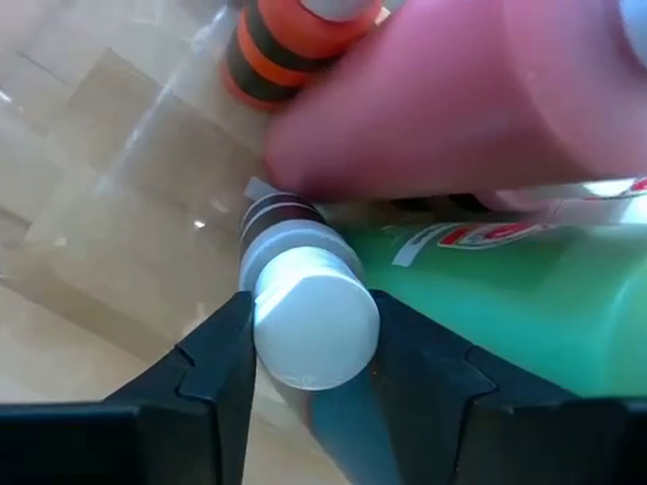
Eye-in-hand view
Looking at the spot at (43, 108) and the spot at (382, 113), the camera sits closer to the spot at (382, 113).
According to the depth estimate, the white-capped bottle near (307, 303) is 9 cm from the camera.
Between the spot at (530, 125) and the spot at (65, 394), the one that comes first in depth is the spot at (530, 125).
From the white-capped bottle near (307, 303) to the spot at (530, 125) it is 5 cm.
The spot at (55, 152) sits 16 cm from the camera.
